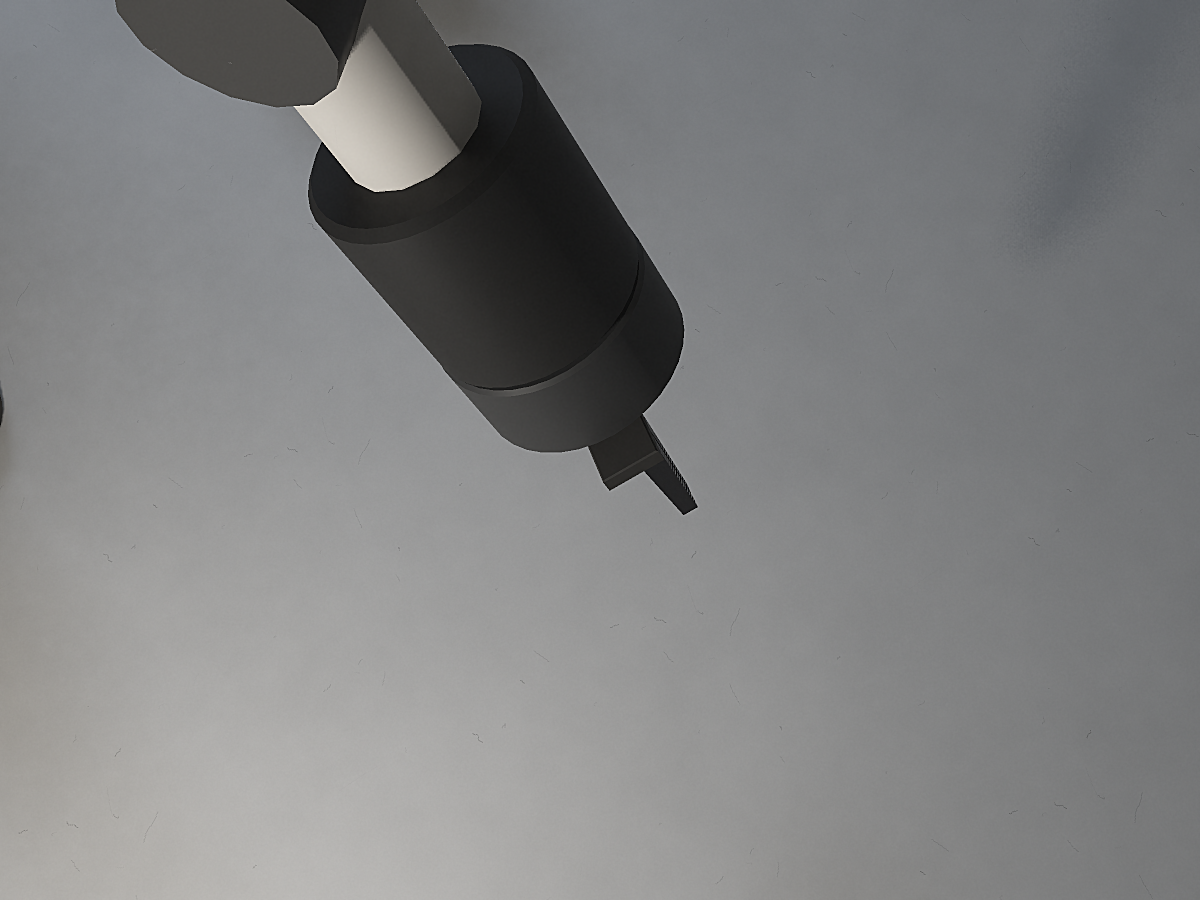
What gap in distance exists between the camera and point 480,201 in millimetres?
385

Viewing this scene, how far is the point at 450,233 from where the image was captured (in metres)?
0.39

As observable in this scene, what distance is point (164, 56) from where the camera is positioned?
36.0cm

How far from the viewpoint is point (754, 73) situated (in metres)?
0.83

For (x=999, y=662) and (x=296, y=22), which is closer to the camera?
(x=296, y=22)

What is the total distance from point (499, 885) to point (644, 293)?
0.35 meters

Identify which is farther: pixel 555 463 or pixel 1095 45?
pixel 1095 45

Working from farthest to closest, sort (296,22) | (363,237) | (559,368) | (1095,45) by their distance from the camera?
1. (1095,45)
2. (559,368)
3. (363,237)
4. (296,22)

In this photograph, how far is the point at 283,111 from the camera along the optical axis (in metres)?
0.82

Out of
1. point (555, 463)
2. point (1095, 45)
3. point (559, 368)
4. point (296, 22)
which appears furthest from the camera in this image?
point (1095, 45)

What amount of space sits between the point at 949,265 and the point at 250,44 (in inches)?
20.64

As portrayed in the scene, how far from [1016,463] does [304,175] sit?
1.374 ft

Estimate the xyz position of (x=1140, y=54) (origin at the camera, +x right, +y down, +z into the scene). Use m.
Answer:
(0.314, -0.230, 0.839)

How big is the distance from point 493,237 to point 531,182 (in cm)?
1.8

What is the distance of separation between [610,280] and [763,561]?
0.33 m

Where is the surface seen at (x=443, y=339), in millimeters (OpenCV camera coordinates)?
(-46, -33, 427)

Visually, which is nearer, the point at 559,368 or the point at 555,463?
the point at 559,368

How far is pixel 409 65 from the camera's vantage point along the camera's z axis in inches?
14.61

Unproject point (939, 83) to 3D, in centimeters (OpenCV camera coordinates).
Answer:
(19.6, -21.1, 83.2)

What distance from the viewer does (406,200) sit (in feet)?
1.28

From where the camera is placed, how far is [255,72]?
0.36m

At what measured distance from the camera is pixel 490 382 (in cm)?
44.1

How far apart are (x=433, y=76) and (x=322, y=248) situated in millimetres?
429
